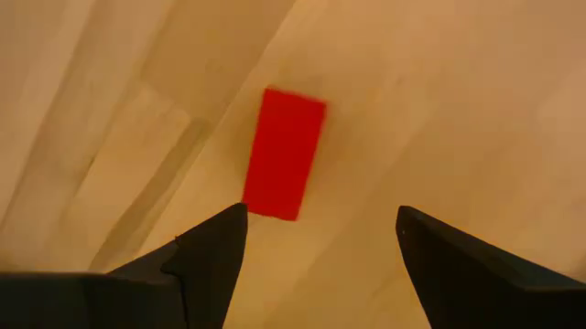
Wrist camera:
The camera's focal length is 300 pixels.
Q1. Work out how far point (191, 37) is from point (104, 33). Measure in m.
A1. 0.05 metres

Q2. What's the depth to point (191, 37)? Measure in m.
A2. 0.17 metres

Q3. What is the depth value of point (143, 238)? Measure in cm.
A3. 20 centimetres

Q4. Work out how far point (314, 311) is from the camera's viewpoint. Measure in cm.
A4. 22 centimetres

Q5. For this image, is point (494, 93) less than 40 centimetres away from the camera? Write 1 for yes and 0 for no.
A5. 1

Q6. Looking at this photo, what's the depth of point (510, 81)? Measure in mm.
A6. 183 millimetres

